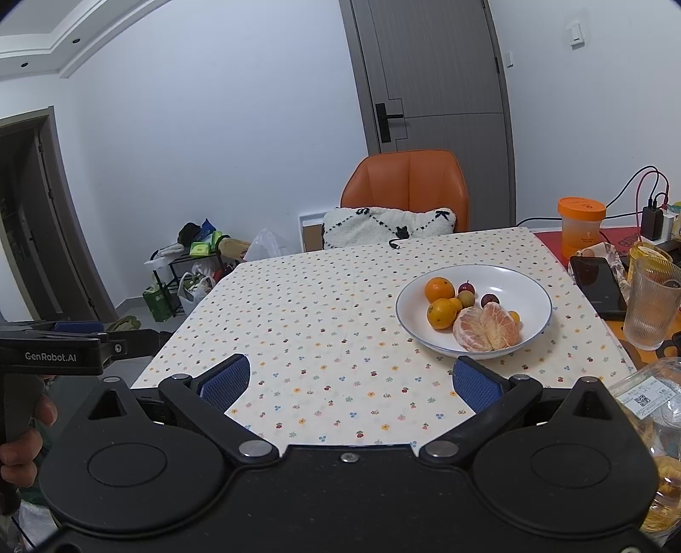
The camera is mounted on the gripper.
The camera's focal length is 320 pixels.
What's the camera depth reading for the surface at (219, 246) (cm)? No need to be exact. 189 cm.
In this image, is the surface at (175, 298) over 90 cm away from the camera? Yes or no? Yes.
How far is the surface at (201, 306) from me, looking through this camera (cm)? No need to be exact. 60 cm.
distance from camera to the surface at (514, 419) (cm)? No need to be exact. 6 cm.
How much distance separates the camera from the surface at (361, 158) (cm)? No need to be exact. 179 cm.
